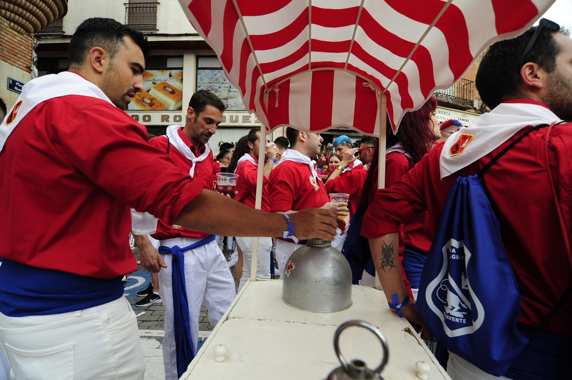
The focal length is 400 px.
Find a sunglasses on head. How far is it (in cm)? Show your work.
Position in the image: (535, 36)
Endpoints: (520, 65), (550, 21)
Span in pixels = √((550 - 520)² + (65 - 21)²) = 53 px
Actual span ≈ 12.7 cm
Distance from the camera = focal length × actual span / span in pixels = 400 × 12.7 / 53 = 95.8 cm
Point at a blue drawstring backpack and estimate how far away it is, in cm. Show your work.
Position in the image: (473, 280)
Endpoints: (466, 177), (480, 368)
Span in pixels = √((480 - 466)² + (368 - 177)²) = 192 px
Actual span ≈ 41.8 cm
Distance from the camera = focal length × actual span / span in pixels = 400 × 41.8 / 192 = 87.1 cm
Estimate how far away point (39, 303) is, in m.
0.937
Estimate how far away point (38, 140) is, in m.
0.905
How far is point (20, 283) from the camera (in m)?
0.936
